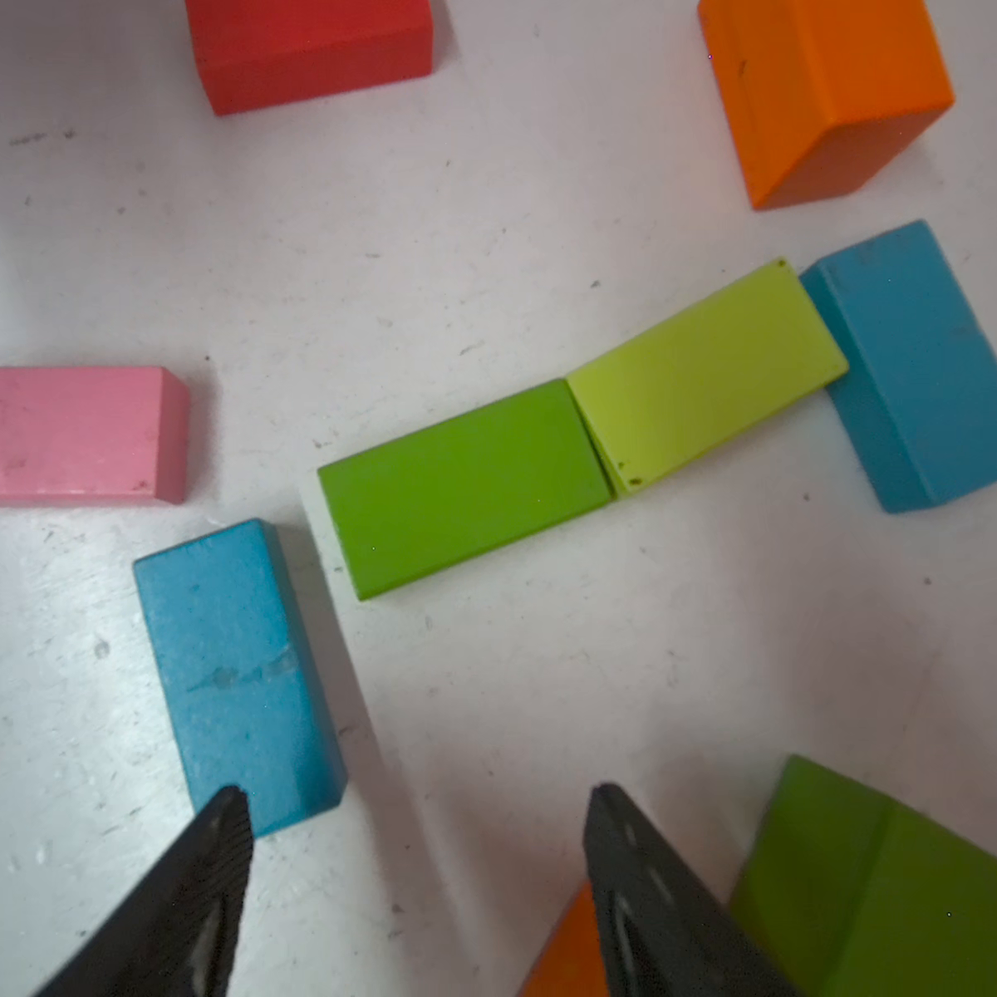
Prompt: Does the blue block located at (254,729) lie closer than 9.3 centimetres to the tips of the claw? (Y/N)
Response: Y

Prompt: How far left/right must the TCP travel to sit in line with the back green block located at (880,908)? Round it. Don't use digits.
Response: eight centimetres to the right

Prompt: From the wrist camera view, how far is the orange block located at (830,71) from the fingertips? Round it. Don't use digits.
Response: seventeen centimetres

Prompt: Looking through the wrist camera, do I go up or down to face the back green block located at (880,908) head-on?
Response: down

